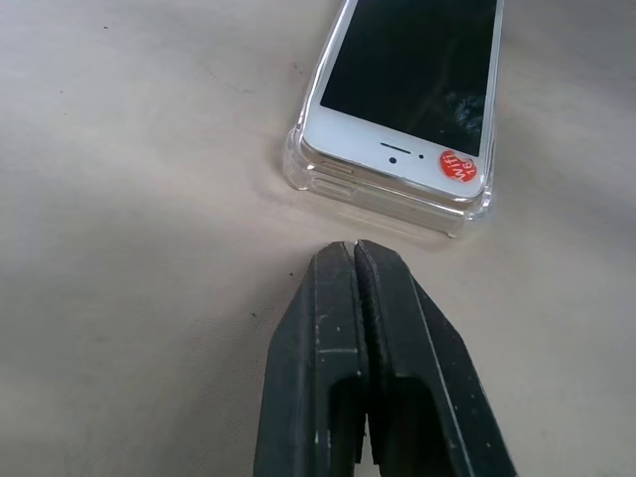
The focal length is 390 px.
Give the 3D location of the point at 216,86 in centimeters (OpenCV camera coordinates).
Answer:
(-3.1, -4.6, 11.7)

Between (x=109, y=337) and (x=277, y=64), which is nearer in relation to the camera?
(x=109, y=337)

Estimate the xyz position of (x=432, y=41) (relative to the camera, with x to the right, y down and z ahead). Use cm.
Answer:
(3.8, -6.6, 12.8)

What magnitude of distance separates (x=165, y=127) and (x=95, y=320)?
0.193 ft

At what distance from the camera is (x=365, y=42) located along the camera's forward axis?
0.403ft

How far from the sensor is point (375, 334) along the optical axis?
64mm

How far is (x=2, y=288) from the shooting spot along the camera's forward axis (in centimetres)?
9.0

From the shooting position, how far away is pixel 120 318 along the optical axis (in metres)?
0.092

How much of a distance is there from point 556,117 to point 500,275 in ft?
0.214

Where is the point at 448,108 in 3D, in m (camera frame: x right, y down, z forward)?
(0.040, -0.040, 0.119)

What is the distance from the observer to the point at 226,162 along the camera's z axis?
11.7cm

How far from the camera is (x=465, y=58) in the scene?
12.8 cm

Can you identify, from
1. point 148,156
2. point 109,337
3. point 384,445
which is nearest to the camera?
point 384,445

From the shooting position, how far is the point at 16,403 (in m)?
0.081

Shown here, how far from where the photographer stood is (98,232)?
0.099 metres

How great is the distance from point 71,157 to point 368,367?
0.321 feet

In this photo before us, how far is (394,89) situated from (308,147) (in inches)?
1.43

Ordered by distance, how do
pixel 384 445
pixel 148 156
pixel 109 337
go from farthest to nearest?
pixel 148 156
pixel 109 337
pixel 384 445

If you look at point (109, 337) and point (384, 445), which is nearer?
point (384, 445)

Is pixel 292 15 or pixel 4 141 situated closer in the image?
pixel 4 141

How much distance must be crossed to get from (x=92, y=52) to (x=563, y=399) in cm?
17.1

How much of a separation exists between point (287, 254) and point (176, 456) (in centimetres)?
5.4

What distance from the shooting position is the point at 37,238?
0.315ft
